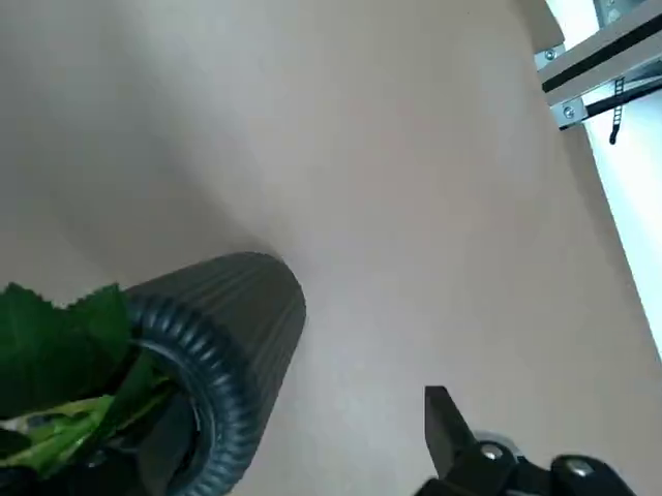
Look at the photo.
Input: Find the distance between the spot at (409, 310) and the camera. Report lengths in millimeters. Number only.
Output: 372
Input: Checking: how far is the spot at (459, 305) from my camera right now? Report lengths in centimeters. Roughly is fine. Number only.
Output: 38
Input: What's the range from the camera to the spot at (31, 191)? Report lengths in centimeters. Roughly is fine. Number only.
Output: 32
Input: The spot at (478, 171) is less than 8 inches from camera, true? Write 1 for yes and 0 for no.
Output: 0
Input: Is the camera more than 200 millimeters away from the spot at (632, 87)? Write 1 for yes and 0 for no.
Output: 1
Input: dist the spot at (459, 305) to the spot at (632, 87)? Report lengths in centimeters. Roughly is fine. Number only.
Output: 29
